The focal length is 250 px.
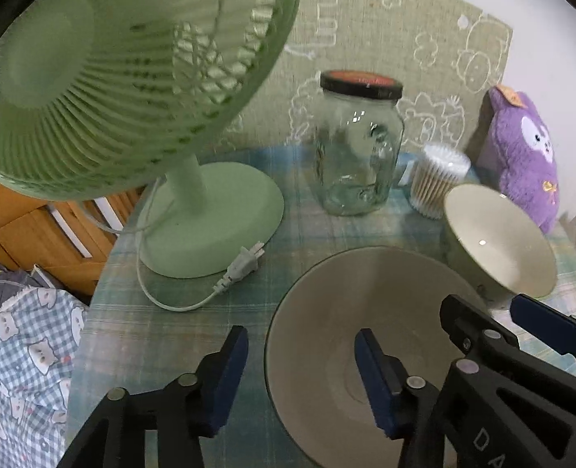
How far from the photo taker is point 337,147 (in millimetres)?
202

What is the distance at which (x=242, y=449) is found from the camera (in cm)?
11.7

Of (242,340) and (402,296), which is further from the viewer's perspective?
(402,296)

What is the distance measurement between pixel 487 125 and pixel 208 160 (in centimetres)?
43.6

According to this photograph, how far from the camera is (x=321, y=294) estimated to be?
0.420 feet

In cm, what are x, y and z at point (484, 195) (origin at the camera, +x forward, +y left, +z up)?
(18.4, -18.4, 4.4)

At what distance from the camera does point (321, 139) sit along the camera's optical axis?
215mm

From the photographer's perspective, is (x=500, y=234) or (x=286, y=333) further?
(x=500, y=234)

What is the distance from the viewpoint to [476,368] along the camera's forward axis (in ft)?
0.147

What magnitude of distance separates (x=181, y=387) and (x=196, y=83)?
0.389ft

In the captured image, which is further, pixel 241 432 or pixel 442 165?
pixel 442 165

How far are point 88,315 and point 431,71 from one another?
49.3cm

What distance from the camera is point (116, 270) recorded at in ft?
0.735

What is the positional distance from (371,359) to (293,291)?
0.171ft

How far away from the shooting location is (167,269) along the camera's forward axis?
0.214 m

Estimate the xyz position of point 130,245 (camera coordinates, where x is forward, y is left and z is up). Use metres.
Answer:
(0.247, 0.179, -0.008)

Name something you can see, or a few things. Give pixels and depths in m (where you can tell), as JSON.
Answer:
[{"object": "wooden chair", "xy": [30, 233]}, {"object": "grey-green bowl", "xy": [358, 308], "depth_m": 0.137}, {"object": "glass jar", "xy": [354, 144]}, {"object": "green fan", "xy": [111, 82]}, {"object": "purple plush toy", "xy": [519, 151]}, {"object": "cream bowl", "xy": [498, 243], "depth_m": 0.181}]

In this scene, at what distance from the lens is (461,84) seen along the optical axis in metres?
0.248
